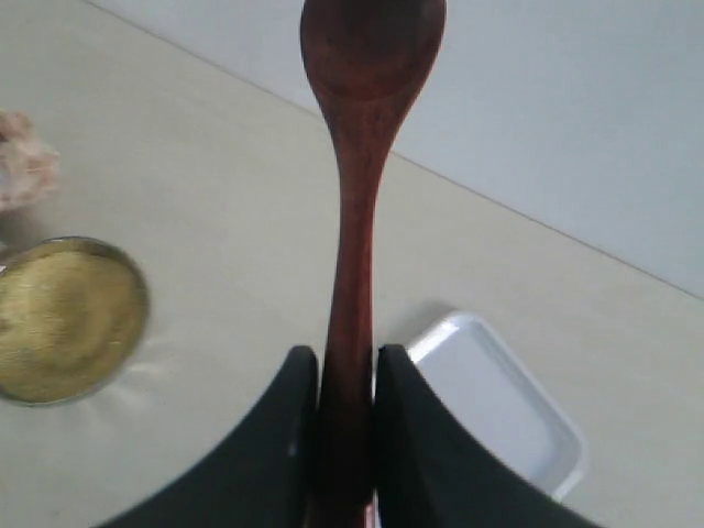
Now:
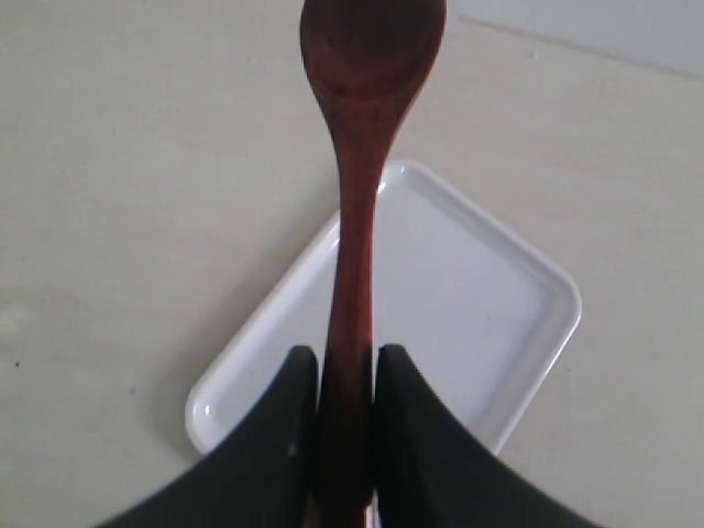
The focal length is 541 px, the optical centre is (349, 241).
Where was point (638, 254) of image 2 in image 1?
[633, 427]
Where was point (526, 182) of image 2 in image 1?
[554, 350]
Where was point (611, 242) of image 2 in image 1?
[613, 412]
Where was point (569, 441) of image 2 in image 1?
out of view
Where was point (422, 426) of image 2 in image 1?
on the gripper
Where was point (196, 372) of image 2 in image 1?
hidden
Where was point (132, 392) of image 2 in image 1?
hidden
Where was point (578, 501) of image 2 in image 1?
out of view
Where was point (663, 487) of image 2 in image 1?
out of view
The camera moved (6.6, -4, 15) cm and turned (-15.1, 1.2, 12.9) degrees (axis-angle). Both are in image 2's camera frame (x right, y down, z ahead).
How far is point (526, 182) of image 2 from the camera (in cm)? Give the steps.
In image 1: (554, 350)
Lens distortion: small
With the camera's turn undone = (554, 350) rotated by (15.1, -1.2, -12.9) degrees = (543, 160)
Parallax in y = 160 - 182 = -22 px
Pixels from centre = 160 - 241 = -81 px
Depth = (focal length · move down - pixels from centre · move ahead) / parallax = (541 · (-4) - (-81) · 15) / (-22) = (-2164 - (-1215)) / (-22) = -949 / (-22) = 43.1 cm
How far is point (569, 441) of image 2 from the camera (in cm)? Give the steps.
In image 1: out of view, so can't triangulate
Estimated depth ≈ 39.3 cm
